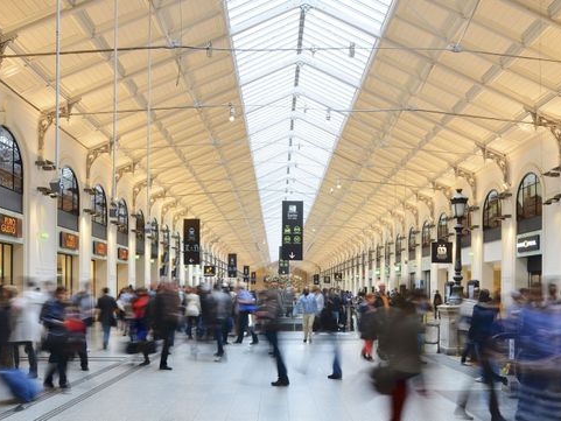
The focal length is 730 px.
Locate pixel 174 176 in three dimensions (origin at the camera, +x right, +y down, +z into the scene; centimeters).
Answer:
(-551, -176, 3807)

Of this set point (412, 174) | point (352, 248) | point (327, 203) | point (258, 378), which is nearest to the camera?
point (258, 378)

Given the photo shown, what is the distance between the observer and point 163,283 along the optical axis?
1295 cm

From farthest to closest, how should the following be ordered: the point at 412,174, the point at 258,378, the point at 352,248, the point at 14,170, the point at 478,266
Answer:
the point at 352,248 → the point at 412,174 → the point at 478,266 → the point at 14,170 → the point at 258,378

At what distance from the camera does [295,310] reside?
22.8m

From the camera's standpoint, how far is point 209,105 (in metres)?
25.7

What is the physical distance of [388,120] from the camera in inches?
1140

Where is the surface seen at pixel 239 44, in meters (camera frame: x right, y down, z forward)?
(-1.32, -5.35, 23.63)

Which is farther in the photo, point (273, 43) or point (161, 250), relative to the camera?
point (161, 250)

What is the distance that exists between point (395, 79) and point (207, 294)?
39.5 ft

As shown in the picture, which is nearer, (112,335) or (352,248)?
(112,335)

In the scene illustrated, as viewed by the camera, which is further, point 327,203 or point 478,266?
point 327,203

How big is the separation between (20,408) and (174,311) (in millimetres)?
4305

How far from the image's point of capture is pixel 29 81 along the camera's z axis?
19382 mm

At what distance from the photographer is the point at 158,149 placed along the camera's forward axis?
31684 millimetres

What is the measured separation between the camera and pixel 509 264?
26.4 metres

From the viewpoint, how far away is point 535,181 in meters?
24.8

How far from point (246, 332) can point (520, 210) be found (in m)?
11.1

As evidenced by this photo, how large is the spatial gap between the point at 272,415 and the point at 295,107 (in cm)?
2492

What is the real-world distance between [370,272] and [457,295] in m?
44.6

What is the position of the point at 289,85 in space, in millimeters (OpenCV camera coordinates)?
(388, -5168, 30233)

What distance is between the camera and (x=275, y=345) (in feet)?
36.1

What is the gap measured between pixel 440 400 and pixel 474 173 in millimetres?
22532
